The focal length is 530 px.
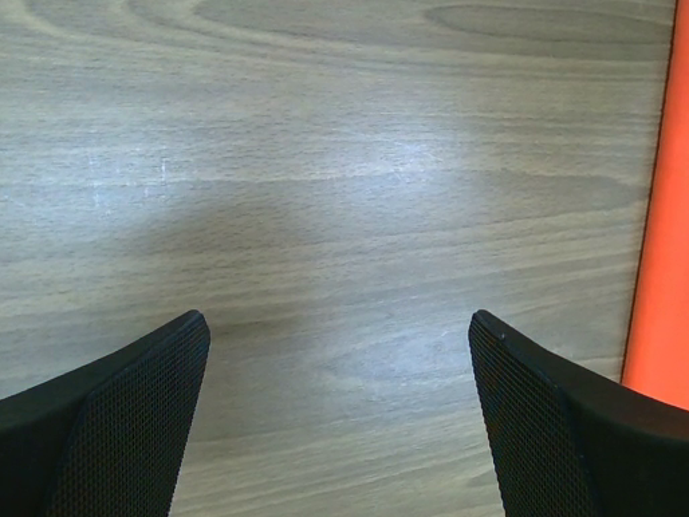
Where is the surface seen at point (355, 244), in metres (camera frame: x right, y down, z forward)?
(0.005, -0.006, 0.224)

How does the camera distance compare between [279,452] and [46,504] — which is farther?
[279,452]

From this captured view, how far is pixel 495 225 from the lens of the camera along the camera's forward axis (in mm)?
243

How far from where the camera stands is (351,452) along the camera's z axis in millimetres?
231

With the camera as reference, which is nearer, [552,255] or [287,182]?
[287,182]

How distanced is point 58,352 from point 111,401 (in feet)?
0.41

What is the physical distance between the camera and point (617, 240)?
26.3 centimetres

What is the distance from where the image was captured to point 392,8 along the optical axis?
0.22m

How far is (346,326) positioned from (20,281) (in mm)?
125

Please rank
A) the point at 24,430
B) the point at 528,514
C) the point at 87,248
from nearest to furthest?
the point at 24,430, the point at 528,514, the point at 87,248

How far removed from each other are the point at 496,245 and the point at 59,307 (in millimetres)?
184

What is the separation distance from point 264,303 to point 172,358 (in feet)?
0.31

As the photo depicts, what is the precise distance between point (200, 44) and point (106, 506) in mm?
167

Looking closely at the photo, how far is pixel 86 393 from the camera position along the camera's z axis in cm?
8.8

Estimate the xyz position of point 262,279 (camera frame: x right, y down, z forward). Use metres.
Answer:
(-0.033, 0.008, 0.215)

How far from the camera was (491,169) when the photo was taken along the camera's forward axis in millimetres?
240

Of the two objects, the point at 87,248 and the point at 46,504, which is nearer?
the point at 46,504

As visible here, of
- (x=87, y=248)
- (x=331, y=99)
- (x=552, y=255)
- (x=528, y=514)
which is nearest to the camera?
(x=528, y=514)

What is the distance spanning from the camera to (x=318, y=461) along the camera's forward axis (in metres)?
0.23

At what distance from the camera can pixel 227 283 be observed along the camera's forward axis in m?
0.21

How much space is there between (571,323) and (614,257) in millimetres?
41

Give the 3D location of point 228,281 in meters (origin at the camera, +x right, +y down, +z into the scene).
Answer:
(-0.046, 0.009, 0.211)

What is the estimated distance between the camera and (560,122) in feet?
0.81
